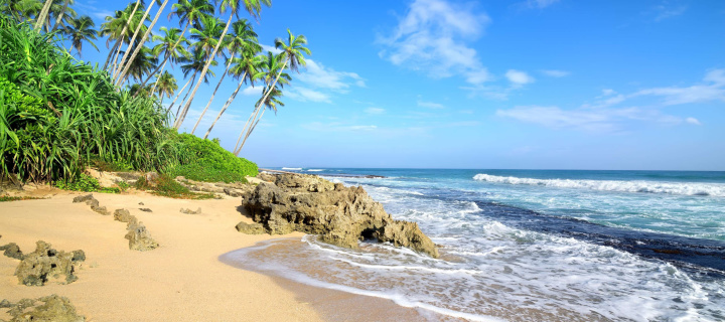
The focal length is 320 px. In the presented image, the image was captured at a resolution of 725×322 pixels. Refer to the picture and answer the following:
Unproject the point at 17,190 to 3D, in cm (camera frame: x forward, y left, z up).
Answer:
(625, 681, -59)

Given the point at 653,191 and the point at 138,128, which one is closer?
the point at 138,128

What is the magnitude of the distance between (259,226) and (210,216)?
1.37m

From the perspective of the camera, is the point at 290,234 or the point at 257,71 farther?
the point at 257,71

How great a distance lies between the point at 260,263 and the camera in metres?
4.50

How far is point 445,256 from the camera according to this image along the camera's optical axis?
222 inches

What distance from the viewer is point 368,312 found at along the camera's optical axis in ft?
10.0

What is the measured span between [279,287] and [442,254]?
3.29m

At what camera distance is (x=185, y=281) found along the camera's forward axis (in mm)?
3371

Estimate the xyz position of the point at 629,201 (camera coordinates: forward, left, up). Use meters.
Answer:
(16.41, -13.86, -2.11)

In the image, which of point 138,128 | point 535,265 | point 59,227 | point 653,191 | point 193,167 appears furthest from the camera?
point 653,191

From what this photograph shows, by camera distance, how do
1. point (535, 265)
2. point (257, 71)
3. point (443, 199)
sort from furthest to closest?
point (257, 71)
point (443, 199)
point (535, 265)

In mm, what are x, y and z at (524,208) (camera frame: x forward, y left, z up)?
(13477, -6883, -2037)

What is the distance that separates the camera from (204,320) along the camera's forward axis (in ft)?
8.34

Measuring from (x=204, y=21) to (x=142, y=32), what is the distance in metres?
6.14

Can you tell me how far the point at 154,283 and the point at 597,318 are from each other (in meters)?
4.63

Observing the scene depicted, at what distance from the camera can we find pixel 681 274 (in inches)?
198

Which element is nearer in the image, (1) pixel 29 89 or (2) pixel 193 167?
(1) pixel 29 89

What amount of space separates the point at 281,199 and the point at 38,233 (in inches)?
149

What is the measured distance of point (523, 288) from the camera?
4148 mm

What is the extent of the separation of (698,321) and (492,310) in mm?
2260

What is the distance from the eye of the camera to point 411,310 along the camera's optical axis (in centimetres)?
315

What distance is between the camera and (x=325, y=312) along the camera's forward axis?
2975 mm
